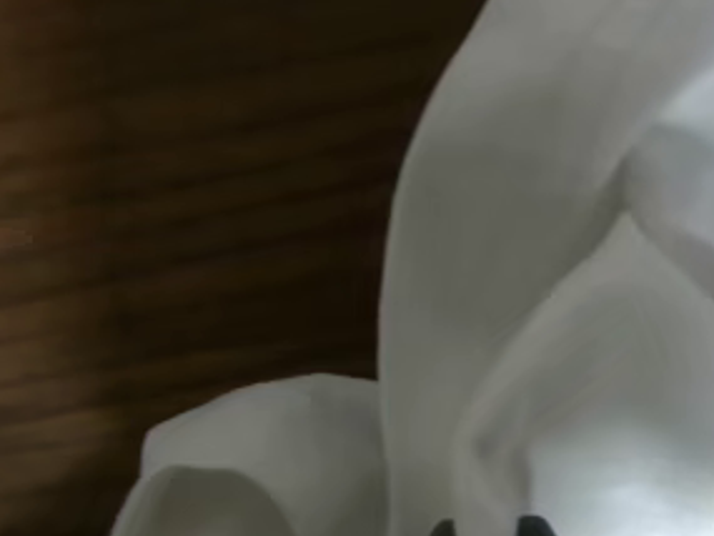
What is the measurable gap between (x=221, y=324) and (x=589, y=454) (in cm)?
5.4

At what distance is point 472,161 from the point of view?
10.2cm

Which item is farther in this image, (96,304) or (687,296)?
(96,304)

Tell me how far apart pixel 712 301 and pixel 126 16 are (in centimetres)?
8.4

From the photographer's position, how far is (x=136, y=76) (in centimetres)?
11.3

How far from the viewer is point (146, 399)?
12.1cm

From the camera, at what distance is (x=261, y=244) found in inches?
4.56

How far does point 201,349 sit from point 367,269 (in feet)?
0.085

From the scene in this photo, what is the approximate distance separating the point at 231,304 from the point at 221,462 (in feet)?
0.071

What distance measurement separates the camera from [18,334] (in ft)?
0.393

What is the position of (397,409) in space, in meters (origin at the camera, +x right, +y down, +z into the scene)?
(0.005, 0.018, 0.105)

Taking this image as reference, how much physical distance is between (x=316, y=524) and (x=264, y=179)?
0.047 m

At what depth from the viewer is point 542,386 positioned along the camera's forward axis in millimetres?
95

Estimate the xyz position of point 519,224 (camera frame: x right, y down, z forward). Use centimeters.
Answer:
(2.1, -0.5, 10.0)

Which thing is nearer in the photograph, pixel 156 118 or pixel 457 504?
pixel 457 504

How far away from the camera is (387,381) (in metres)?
0.106

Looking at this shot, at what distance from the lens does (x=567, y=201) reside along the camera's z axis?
0.099m

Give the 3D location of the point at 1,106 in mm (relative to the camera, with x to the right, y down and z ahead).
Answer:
(-46, -21, 114)

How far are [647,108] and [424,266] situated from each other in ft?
0.112

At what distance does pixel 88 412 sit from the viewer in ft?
0.399
